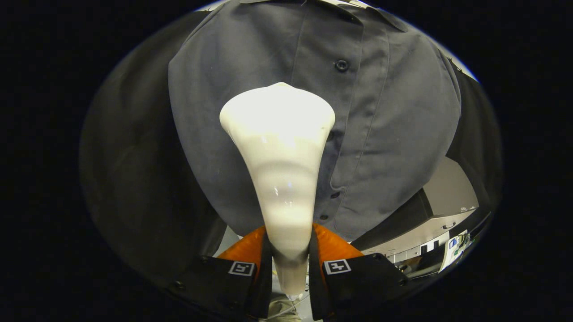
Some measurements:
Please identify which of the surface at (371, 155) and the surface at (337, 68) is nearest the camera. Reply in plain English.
The surface at (337, 68) is in front.
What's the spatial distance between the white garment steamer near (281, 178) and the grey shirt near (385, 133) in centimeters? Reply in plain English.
Just about 15.3 centimeters.
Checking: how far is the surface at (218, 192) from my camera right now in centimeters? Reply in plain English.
Approximately 22.3 centimeters.
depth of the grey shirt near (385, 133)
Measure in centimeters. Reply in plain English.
Maybe 15.6 centimeters.
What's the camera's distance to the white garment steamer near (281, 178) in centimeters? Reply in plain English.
About 10.3 centimeters from the camera.
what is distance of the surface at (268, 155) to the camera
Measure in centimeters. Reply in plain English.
The depth is 10.3 centimeters.
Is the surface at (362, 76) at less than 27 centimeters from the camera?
yes
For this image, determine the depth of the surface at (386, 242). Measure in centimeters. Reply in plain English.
26.0 centimeters or so.
